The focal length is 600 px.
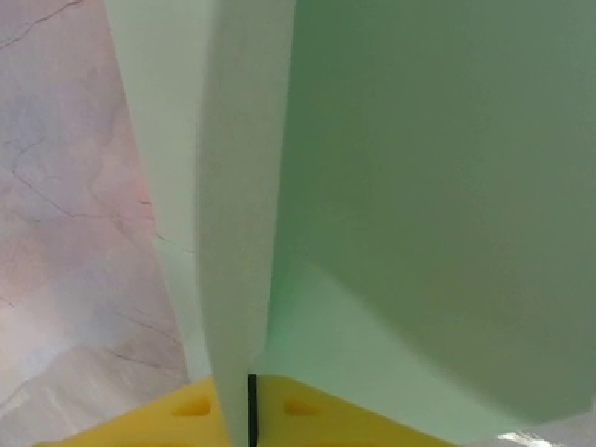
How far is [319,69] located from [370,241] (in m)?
0.028

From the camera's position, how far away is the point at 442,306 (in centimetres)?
9.6

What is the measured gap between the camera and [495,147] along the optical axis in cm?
8.1

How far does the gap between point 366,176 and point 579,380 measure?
0.042 metres

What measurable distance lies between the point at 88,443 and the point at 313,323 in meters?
0.052

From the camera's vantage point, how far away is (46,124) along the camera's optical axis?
0.510 ft

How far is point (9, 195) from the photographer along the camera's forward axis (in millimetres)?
190

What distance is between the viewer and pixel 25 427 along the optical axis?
0.303 m

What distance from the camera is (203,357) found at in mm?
159

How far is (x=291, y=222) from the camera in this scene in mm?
105

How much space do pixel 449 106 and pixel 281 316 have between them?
2.10 inches

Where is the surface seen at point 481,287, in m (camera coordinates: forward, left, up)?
(0.091, -0.026, -0.009)

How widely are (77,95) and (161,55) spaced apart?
1.43 inches

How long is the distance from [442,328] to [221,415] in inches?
1.54

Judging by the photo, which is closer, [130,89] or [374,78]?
[374,78]

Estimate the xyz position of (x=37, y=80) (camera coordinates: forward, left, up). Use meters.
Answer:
(0.148, 0.068, 0.037)

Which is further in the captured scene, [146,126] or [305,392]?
[146,126]

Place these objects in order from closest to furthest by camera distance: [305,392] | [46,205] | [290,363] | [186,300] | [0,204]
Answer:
[305,392] → [290,363] → [186,300] → [46,205] → [0,204]

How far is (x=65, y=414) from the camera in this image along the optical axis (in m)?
0.251

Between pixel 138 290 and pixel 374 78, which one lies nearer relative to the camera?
pixel 374 78

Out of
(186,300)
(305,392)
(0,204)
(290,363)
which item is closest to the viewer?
(305,392)

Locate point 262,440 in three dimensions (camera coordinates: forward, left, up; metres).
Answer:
(0.071, 0.004, -0.025)

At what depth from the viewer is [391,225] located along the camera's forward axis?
95 millimetres
